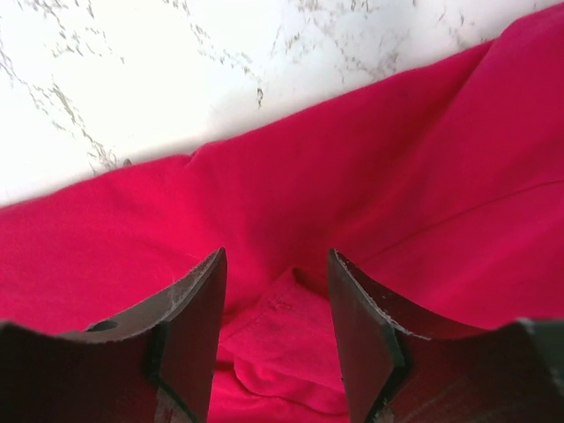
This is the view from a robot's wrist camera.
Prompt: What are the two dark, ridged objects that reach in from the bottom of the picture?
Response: Gripper fingers

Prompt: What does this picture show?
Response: A black two-fingered gripper is positioned over a rumpled red cloth lying on a white surface with grey marbling.

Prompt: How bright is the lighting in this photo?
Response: The scene is brightly and fairly evenly lit.

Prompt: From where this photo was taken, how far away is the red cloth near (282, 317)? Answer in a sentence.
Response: I'd estimate 18.2 cm.

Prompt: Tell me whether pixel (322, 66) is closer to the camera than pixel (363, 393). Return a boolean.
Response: False

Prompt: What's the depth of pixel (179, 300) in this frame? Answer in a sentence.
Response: It's 9.2 cm away.

